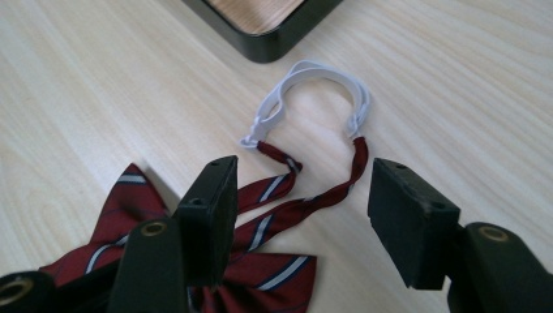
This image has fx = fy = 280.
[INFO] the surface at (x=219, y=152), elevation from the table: 0.0 centimeters
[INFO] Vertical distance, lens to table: 16.6 centimeters
